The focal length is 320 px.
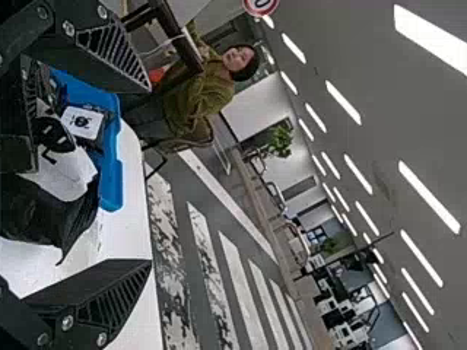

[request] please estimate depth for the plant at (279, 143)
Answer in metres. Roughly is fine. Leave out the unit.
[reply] 6.7
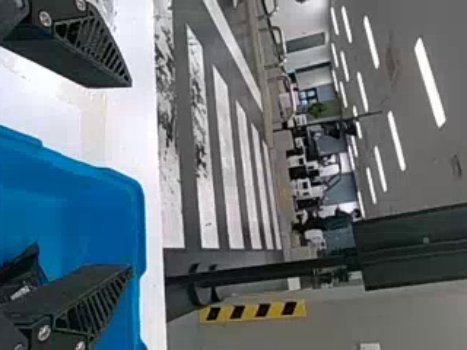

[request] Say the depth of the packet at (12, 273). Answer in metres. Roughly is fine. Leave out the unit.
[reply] 0.3
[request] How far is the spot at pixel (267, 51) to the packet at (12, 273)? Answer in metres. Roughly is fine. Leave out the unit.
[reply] 8.4
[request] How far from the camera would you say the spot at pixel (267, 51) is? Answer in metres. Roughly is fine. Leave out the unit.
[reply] 8.0
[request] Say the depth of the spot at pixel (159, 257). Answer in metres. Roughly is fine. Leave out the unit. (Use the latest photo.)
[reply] 0.6
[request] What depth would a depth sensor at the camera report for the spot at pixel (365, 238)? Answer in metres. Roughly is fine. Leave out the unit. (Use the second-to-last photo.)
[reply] 7.6
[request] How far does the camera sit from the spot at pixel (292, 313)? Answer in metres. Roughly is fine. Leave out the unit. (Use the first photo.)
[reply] 5.6
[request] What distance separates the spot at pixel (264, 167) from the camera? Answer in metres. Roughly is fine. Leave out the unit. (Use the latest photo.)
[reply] 6.2
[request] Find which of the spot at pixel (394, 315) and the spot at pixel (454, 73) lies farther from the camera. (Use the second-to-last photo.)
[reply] spot at pixel (394, 315)
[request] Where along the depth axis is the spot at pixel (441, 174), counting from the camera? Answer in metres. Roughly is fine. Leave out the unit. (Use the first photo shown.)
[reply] 3.6
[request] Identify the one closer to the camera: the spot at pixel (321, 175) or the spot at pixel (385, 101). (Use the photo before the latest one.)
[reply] spot at pixel (385, 101)
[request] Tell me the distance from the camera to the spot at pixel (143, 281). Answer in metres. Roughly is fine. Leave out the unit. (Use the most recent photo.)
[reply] 0.5
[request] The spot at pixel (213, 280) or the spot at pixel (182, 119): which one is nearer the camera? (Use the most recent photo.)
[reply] spot at pixel (213, 280)
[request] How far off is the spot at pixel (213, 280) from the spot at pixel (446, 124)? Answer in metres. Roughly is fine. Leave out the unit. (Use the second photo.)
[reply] 3.8
